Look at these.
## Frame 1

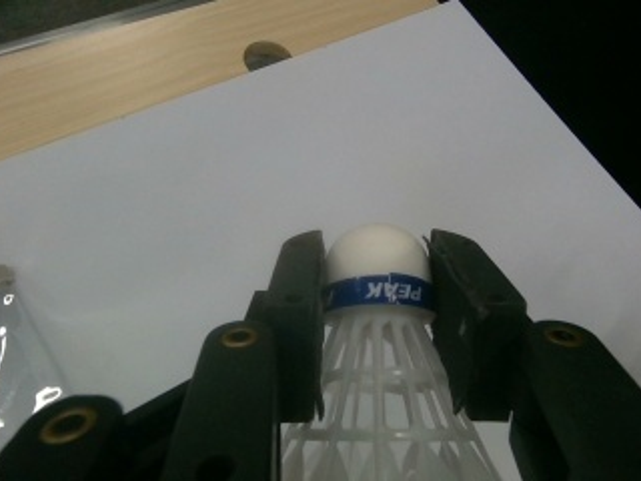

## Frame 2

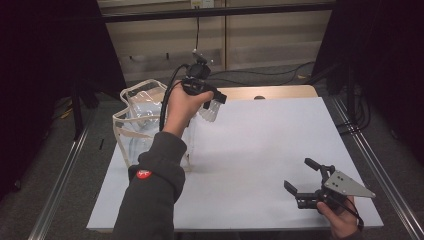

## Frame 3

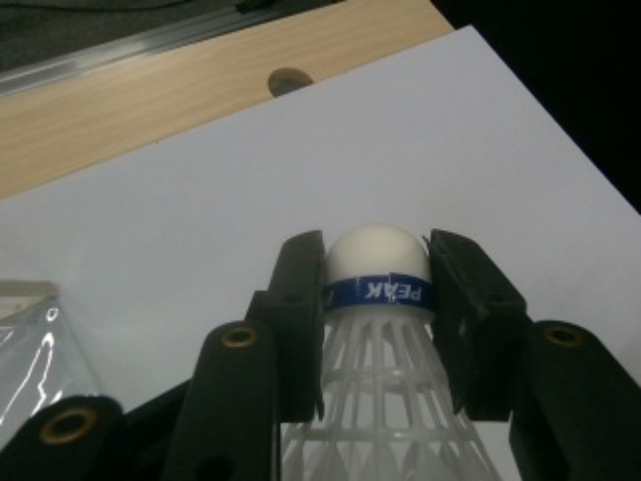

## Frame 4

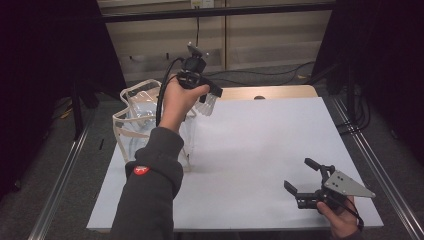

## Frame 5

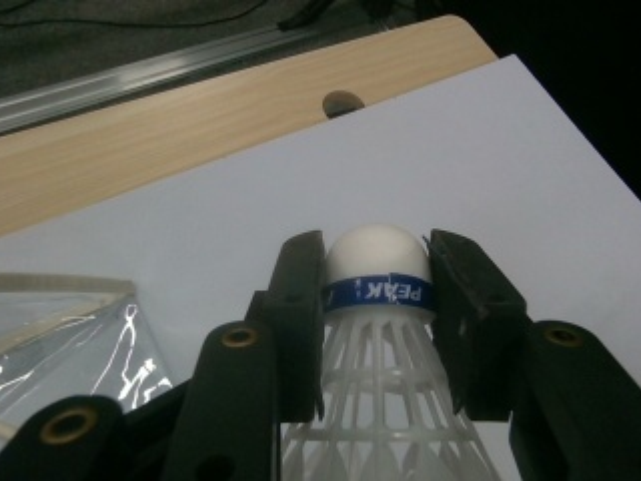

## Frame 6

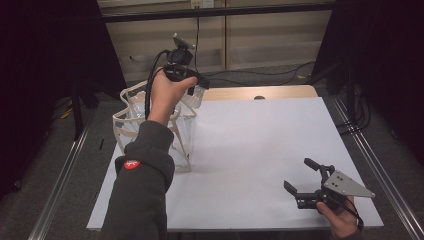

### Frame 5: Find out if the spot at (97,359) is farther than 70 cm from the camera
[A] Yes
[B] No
[B] No

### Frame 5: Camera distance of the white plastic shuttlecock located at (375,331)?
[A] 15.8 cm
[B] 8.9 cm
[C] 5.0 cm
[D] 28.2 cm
[B] 8.9 cm

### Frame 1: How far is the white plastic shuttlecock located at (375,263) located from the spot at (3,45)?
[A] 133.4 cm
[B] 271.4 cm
[A] 133.4 cm

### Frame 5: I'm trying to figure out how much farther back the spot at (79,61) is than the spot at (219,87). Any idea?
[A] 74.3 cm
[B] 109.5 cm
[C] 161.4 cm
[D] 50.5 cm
[A] 74.3 cm

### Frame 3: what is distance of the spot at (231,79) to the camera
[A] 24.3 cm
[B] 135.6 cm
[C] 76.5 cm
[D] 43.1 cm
[D] 43.1 cm

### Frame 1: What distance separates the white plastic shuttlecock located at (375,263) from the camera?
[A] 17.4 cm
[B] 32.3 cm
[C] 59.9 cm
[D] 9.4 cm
[D] 9.4 cm

